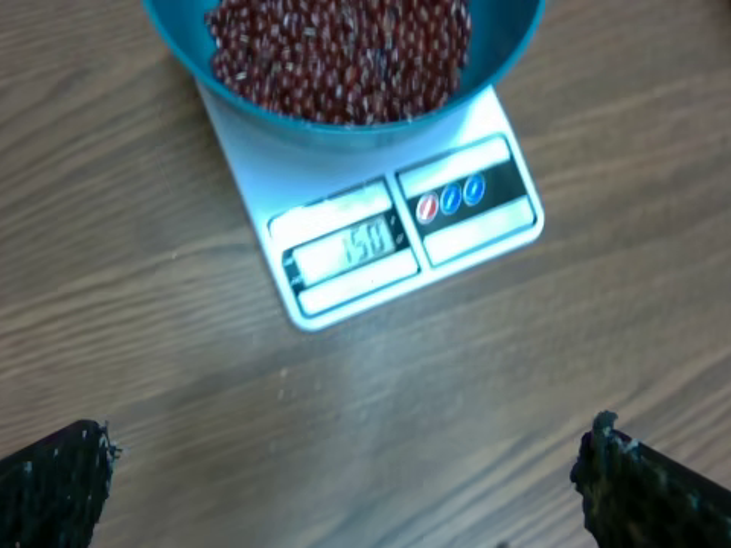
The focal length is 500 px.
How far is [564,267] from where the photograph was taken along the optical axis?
0.294m

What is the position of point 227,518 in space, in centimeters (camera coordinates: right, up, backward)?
(-7.1, -12.6, -25.2)

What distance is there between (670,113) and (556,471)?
23.4 cm

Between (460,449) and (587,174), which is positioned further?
(587,174)

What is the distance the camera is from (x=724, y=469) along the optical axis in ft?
0.942

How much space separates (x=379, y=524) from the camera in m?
0.261

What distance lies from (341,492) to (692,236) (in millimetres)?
259

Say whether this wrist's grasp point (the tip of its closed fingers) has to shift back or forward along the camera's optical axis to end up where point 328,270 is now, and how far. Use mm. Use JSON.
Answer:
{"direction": "forward", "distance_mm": 166}

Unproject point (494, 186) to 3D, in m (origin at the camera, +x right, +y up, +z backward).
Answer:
(0.071, 0.049, -0.277)

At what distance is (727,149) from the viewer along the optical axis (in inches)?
12.56

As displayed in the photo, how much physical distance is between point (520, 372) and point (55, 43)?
328mm

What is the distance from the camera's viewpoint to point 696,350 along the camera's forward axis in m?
0.296

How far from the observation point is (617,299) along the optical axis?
295 mm

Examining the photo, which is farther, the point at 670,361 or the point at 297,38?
the point at 670,361

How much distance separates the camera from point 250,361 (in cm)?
26.5

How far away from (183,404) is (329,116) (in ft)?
0.544

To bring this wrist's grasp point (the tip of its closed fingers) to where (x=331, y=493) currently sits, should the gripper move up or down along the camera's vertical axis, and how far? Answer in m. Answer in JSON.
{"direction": "down", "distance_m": 0.082}

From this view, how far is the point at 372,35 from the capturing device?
0.248 meters

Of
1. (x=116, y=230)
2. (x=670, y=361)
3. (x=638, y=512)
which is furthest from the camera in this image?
(x=670, y=361)

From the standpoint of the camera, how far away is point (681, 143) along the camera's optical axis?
12.44 inches

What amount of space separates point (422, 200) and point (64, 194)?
0.647ft

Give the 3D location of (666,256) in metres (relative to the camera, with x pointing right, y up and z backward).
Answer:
(0.182, 0.011, -0.303)

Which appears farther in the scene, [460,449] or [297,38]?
[460,449]

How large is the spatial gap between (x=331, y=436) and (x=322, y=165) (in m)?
0.145

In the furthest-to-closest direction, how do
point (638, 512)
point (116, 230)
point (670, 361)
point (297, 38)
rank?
1. point (670, 361)
2. point (116, 230)
3. point (297, 38)
4. point (638, 512)

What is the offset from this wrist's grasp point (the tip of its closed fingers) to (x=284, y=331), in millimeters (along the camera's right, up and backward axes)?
(-41, 3, -175)

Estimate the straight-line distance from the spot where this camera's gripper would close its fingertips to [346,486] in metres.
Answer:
0.184
